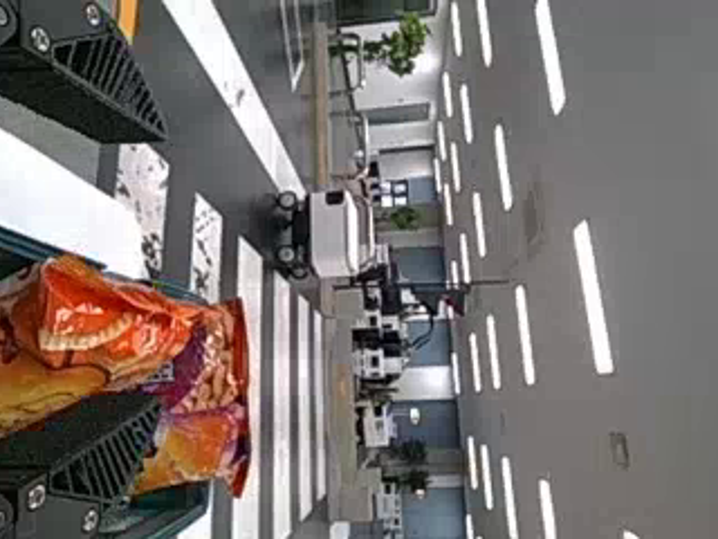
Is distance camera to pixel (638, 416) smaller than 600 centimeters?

yep

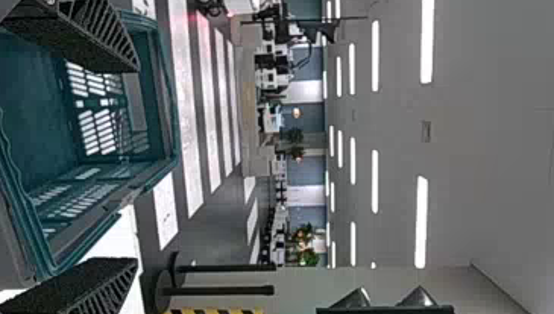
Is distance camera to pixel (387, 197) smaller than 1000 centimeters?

yep

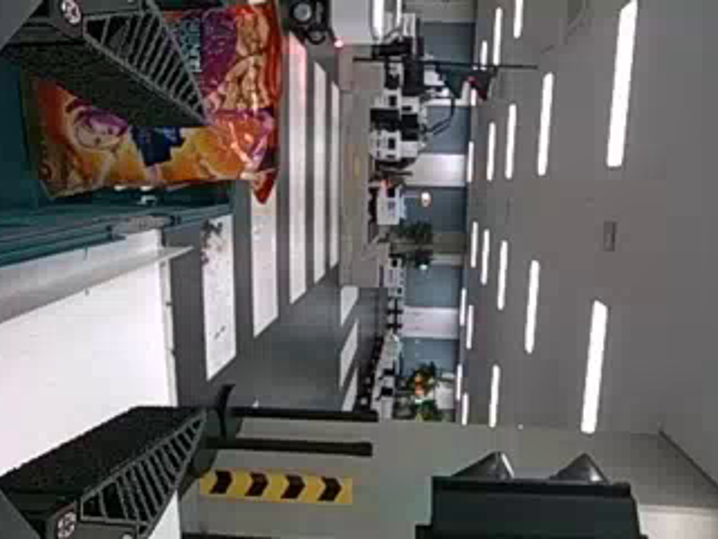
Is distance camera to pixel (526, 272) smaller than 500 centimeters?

nope

